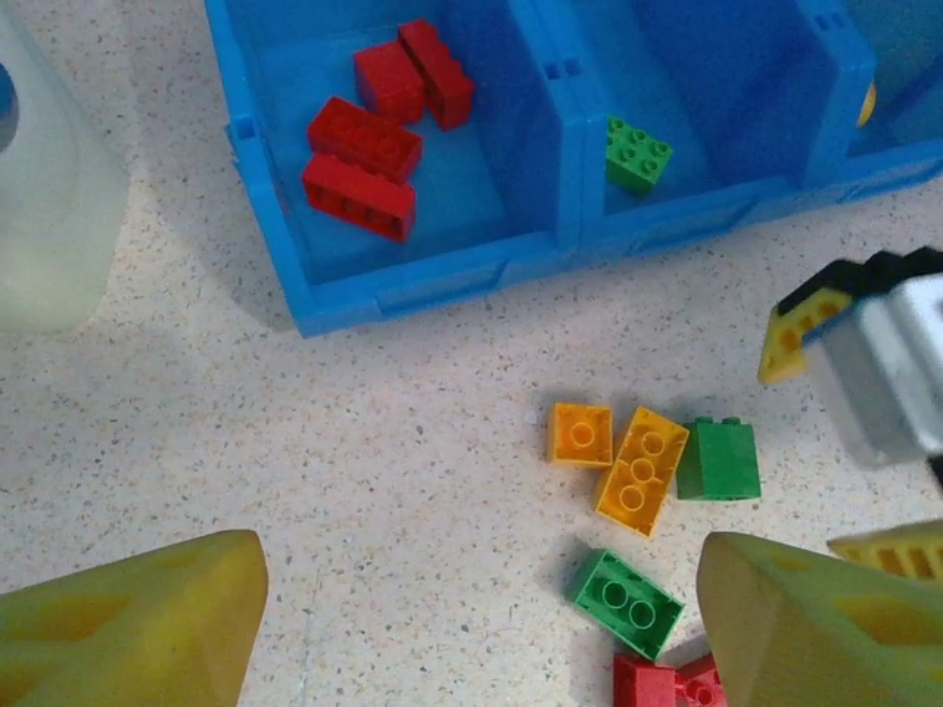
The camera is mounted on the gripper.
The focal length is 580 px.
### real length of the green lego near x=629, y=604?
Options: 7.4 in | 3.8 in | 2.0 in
2.0 in

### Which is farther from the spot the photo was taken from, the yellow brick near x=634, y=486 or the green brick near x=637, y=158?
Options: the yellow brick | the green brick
the green brick

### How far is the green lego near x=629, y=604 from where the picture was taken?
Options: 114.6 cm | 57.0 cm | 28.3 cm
28.3 cm

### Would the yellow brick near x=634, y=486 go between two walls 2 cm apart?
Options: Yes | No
No

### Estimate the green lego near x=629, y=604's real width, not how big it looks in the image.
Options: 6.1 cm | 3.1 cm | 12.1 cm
3.1 cm

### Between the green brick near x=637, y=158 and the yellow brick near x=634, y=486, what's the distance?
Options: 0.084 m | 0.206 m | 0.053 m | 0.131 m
0.206 m

